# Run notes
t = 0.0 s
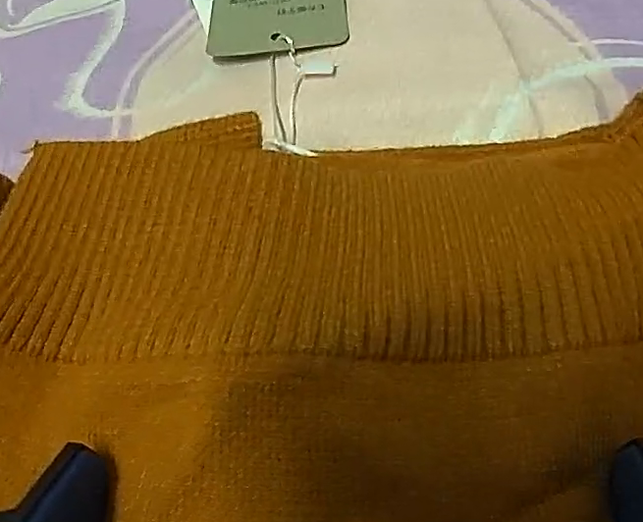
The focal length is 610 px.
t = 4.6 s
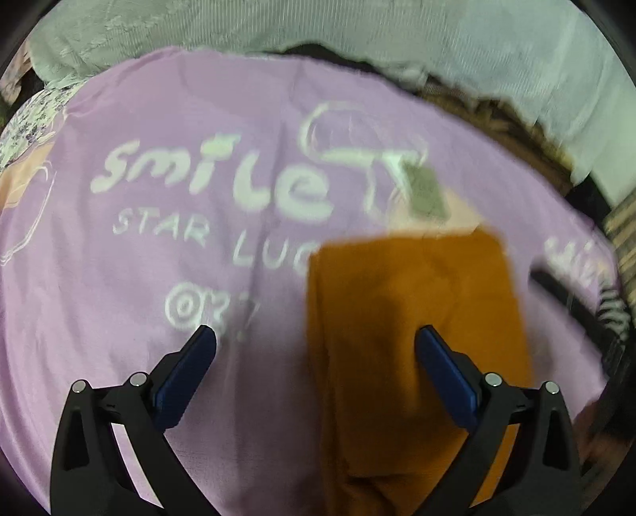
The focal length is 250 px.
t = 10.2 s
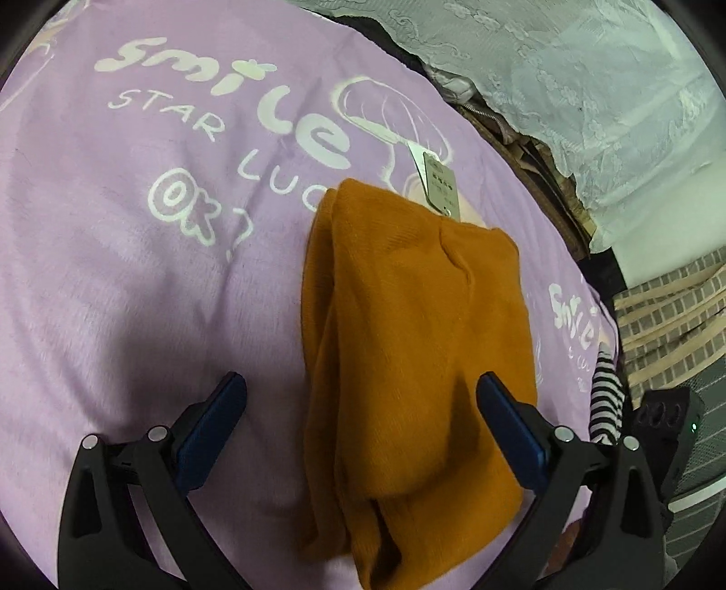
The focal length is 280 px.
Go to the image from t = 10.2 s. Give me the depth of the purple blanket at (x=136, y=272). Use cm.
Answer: 8.2
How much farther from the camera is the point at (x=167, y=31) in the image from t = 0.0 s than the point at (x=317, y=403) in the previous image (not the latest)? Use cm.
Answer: 8.0
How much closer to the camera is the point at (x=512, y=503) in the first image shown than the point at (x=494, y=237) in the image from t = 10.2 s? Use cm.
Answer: 7.4
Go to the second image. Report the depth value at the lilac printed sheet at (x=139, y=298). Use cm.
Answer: 12.4
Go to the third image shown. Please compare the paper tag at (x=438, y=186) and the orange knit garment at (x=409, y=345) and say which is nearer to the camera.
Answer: orange knit garment
